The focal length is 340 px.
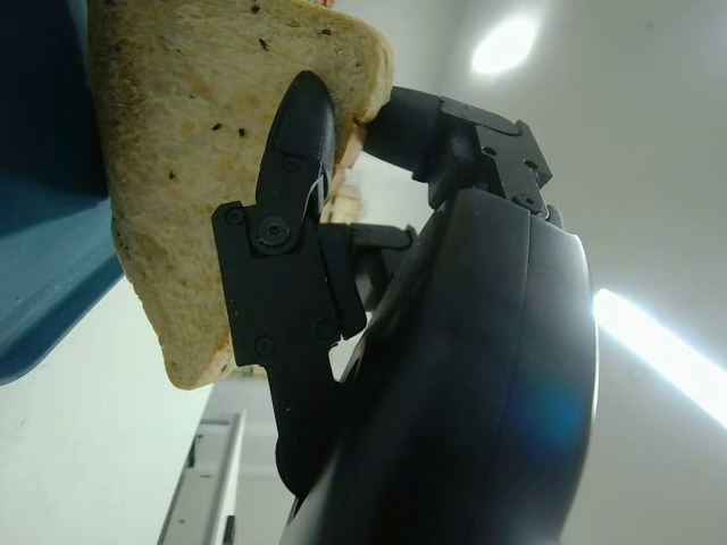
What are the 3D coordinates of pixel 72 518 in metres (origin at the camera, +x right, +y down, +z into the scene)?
(-0.174, 0.155, 0.204)

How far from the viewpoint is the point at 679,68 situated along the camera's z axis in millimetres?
1682

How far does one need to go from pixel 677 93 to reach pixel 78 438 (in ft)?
8.343

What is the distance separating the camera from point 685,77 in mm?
1656

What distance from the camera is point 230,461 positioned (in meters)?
1.196

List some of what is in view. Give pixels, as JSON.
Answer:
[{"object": "bread", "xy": [182, 148]}]

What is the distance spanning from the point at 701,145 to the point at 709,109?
0.569ft

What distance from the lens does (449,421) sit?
5.2 centimetres

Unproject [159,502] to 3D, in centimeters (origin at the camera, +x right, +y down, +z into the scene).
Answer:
(-21.6, 26.0, 37.5)

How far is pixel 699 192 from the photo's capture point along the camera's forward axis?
1.557m

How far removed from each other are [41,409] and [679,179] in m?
2.338

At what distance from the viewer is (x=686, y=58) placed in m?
1.658

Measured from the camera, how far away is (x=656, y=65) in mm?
1792

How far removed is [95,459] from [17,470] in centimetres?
8.3

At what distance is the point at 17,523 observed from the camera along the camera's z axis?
6.06 inches
